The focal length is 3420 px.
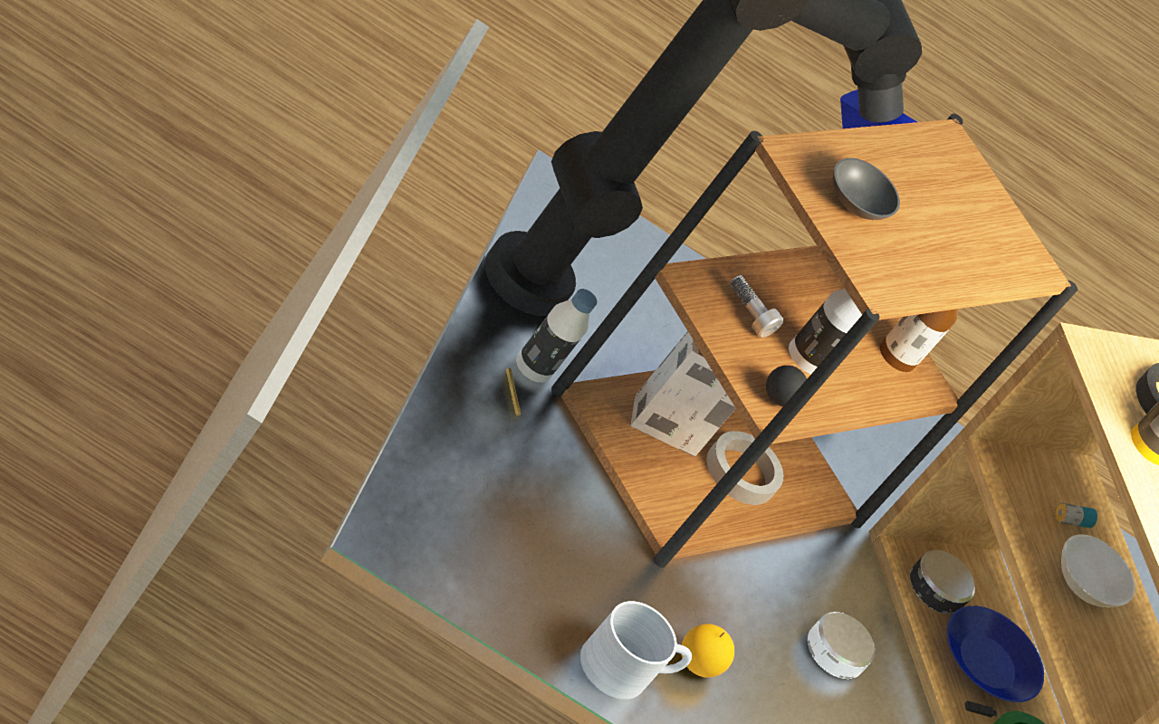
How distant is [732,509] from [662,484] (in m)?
0.10

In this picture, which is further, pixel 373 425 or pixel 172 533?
pixel 373 425

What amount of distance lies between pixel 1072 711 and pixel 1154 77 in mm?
3037

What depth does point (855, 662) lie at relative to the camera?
170.81 inches

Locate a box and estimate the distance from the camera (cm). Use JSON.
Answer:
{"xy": [682, 400], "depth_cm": 440.2}

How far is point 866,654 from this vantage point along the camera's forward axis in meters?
4.36

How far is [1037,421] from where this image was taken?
4.42m

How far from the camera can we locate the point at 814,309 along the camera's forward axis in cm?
437.8

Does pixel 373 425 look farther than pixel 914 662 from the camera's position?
Yes

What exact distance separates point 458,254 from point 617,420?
1157 mm

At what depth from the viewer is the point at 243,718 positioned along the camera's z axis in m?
4.70

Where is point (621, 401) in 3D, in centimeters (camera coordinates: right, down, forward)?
(5.5, 5.1, 446.6)

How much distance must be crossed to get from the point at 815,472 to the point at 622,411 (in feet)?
0.97

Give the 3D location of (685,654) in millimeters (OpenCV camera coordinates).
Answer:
(129, 356, 4153)

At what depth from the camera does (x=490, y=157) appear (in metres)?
5.74

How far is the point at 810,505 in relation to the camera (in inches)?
178.07

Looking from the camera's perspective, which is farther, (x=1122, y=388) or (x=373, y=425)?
(x=373, y=425)

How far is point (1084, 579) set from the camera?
433.8 centimetres

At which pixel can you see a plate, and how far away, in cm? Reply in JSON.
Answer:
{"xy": [995, 653], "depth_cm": 450.7}
